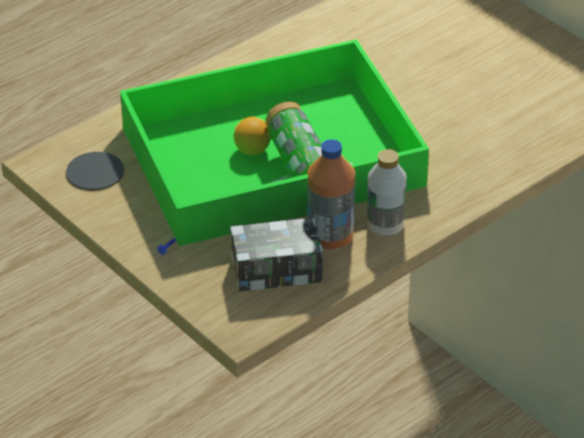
Would the point at x=185, y=171 be more than 5.6 ft from the camera in this shot? Answer: Yes
what is distance of the bottle at x=331, y=195 to the camera
(in feet) Digits only. Answer: 9
Need depth of the jar at x=293, y=138 from the camera. (in feet) Digits only. Answer: 10
Is it the case that the coaster at x=95, y=171 lies farther from the camera than the point at x=386, y=321? Answer: No
the point at x=246, y=354 or the point at x=384, y=432 nearer to camera Answer: point at x=246, y=354
Depth to the point at x=5, y=234, please. (in feet) Digits only. Answer: 14
